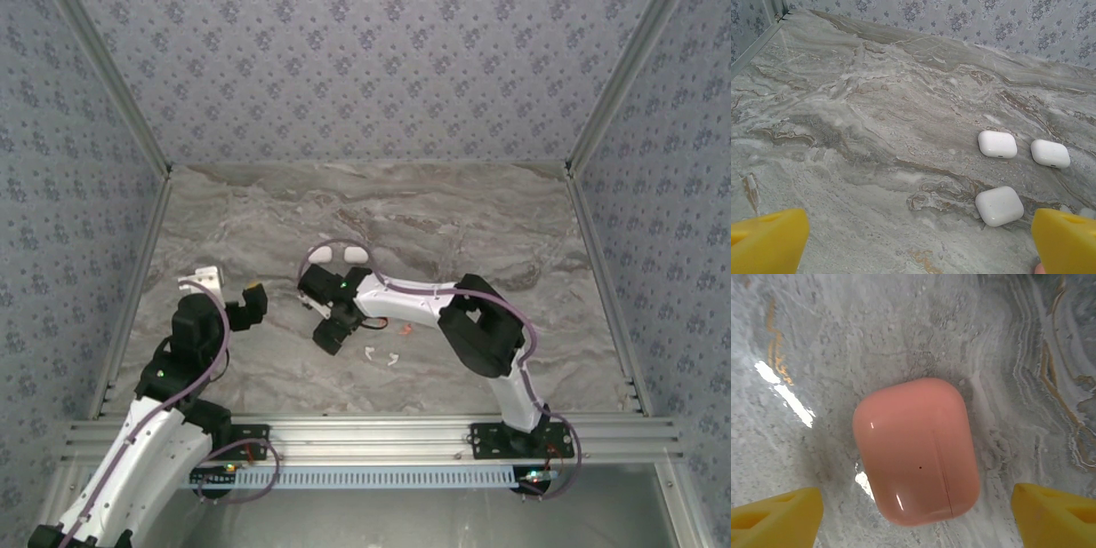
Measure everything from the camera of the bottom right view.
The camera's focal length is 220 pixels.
### Width of the salmon-pink charging case at (916, 451) greater than 7cm?
No.

### how far away is the salmon-pink charging case at (916, 451) from the camera in this shot
(in cm) Tell me briefly.
It's roughly 8.1cm from the lens.

